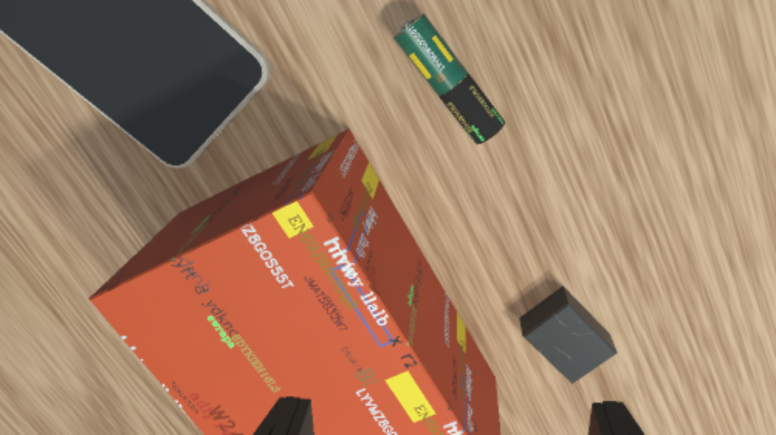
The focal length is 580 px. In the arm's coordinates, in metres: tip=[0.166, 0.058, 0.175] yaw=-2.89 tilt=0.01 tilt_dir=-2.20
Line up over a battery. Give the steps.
Battery: pixel (449, 79)
Spot straight below the gripper: (454, 114)
Error right in the image ≈ -0.002 m
Error up in the image ≈ 0.021 m
Image right, in the arm's axes = (cos(yaw), sin(yaw)) = (cos(-2.89), sin(-2.89)) = (-0.969, -0.249)
Image up, in the arm's axes = (-sin(yaw), cos(yaw)) = (0.249, -0.969)
Move = error right × image right + error up × image up = -0.002 × (-0.969, -0.249) + 0.021 × (0.249, -0.969) = (0.007, -0.020) m
Target = tip + move = (0.166, 0.058) + (0.007, -0.020) = (0.173, 0.038) m
Length of the move = √(0.007² + (-0.020)²) = 0.021 m
Lined up before moving (within 0.02 m)? 0.021 ≥ 0.02, so no
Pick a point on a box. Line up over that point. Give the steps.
Box: pixel (322, 330)
Spot straight below the gripper: (454, 114)
Error right in the image ≈ -0.052 m
Error up in the image ≈ -0.070 m
Image right, in the arm's axes = (cos(yaw), sin(yaw)) = (cos(-2.89), sin(-2.89)) = (-0.969, -0.249)
Image up, in the arm's axes = (-sin(yaw), cos(yaw)) = (0.249, -0.969)
Move = error right × image right + error up × image up = -0.052 × (-0.969, -0.249) + (-0.070) × (0.249, -0.969) = (0.033, 0.081) m
Target = tip + move = (0.166, 0.058) + (0.033, 0.081) = (0.199, 0.139) m
Length of the move = √(0.033² + 0.081²) = 0.087 m
Lined up before moving (within 0.02 m)? 0.087 ≥ 0.02, so no
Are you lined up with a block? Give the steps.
Block: pixel (567, 335)
Spot straight below the gripper: (454, 114)
Error right in the image ≈ 0.065 m
Error up in the image ≈ -0.119 m
Image right, in the arm's axes = (cos(yaw), sin(yaw)) = (cos(-2.89), sin(-2.89)) = (-0.969, -0.249)
Image up, in the arm's axes = (-sin(yaw), cos(yaw)) = (0.249, -0.969)
Move = error right × image right + error up × image up = 0.065 × (-0.969, -0.249) + (-0.119) × (0.249, -0.969) = (-0.093, 0.099) m
Target = tip + move = (0.166, 0.058) + (-0.093, 0.099) = (0.073, 0.157) m
Length of the move = √((-0.093)² + 0.099²) = 0.136 m
Lined up (within 0.02 m)? 0.136 ≥ 0.02, so no
